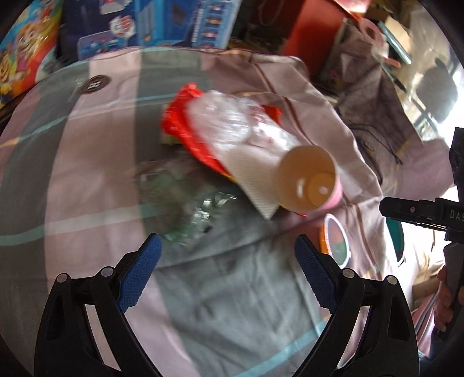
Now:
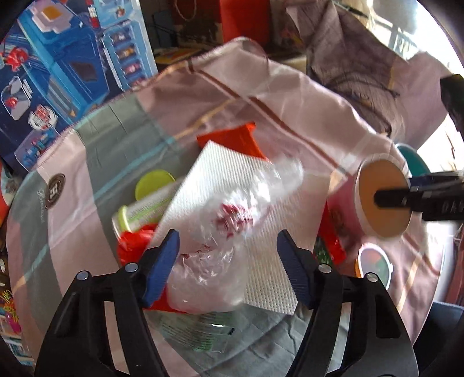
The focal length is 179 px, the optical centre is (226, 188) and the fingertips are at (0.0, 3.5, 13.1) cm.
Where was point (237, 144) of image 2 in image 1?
[266, 113]
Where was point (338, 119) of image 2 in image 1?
[340, 141]
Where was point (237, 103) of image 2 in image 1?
[273, 95]
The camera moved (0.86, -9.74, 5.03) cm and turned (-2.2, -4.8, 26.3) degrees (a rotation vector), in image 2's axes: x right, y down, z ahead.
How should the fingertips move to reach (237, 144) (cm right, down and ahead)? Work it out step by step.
Same point in image 1: (266, 113)
Lens distortion: too large to triangulate
Depth by eye: about 20.0 cm
Right of the camera = (x - centre x) * depth / focal length = (237 - 226) * 20.0 / 179 = 1.2 cm
Down from the camera = (y - centre y) * depth / focal length = (144 - 188) * 20.0 / 179 = -4.9 cm
From the fingertips = (right, down, depth) - fingertips = (1.2, -4.9, 20.0) - (0.0, 3.5, 13.1) = (1.2, -8.4, 6.9) cm
Between the fingers? no
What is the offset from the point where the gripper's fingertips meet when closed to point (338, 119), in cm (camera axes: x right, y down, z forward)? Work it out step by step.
Same point in image 1: (340, 141)
Lens distortion: too large to triangulate
Depth by eye: about 23.1 cm
Right of the camera: about 18.1 cm
Down from the camera: about -11.1 cm
From the fingertips = (right, down, depth) - fingertips = (18.1, -11.1, 23.1) - (0.0, 3.5, 13.1) = (18.1, -14.6, 10.0) cm
Between the fingers? no
